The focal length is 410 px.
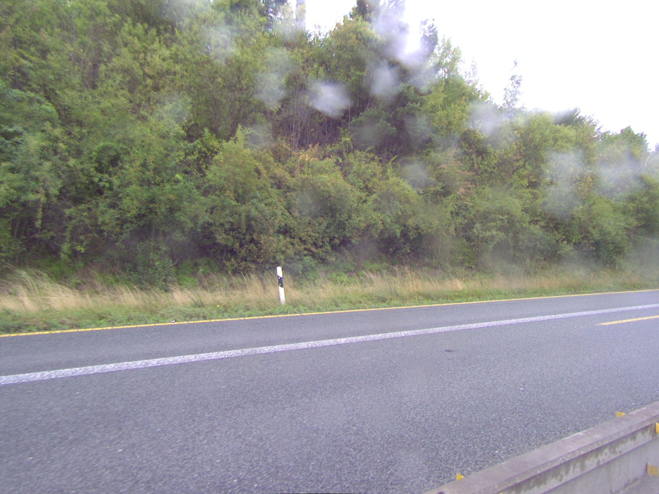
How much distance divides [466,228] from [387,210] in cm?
707

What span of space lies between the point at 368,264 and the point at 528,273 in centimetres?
814

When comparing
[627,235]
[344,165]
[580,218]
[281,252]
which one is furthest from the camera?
[627,235]

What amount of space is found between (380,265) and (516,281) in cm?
533

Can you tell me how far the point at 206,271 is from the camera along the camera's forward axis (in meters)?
11.9

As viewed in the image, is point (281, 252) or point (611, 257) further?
point (611, 257)

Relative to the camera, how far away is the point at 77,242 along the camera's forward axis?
10.4 meters

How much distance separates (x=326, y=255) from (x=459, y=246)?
7243mm

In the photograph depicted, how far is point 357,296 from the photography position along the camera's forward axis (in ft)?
36.6

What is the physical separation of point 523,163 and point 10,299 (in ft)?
87.8

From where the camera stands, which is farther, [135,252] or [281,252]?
[281,252]

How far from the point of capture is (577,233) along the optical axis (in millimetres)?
22376

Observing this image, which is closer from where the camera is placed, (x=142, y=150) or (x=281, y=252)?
(x=142, y=150)

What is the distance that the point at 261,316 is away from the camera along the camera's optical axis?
8662mm

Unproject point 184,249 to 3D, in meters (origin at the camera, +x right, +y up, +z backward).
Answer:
(-4.43, -0.06, -12.28)

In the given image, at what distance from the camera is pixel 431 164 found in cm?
1922

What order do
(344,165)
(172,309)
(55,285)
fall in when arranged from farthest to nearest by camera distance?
(344,165) → (55,285) → (172,309)

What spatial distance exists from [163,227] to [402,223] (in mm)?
9491

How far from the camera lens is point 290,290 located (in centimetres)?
1080

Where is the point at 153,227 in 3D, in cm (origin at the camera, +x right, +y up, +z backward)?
(-542, 57, -1236)

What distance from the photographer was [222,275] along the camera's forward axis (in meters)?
12.0

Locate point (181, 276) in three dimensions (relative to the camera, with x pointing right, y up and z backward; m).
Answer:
(-4.16, -0.78, -11.28)

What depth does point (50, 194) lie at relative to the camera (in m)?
10.2
